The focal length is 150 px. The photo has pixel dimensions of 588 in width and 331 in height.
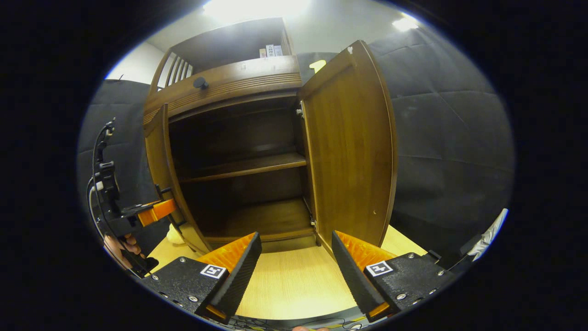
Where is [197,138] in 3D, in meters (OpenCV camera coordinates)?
(-0.521, -0.188, 0.647)

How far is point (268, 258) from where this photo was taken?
45.3cm

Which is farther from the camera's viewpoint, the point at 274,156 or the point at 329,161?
the point at 274,156

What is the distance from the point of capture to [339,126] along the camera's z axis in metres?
0.22

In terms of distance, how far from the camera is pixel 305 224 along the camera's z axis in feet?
1.73

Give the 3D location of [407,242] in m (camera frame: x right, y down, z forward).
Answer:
(0.416, 0.310, 0.356)

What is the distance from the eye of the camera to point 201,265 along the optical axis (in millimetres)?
61

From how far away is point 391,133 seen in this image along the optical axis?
0.386ft

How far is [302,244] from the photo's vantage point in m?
0.52

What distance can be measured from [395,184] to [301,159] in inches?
13.45

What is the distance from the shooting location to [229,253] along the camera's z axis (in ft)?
0.31

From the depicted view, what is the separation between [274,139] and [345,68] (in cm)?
59.3

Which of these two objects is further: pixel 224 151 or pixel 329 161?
pixel 224 151

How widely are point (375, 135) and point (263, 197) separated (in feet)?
2.43

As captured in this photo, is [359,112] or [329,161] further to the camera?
[329,161]

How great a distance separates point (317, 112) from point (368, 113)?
0.16 meters

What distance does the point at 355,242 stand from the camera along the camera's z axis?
0.11 metres
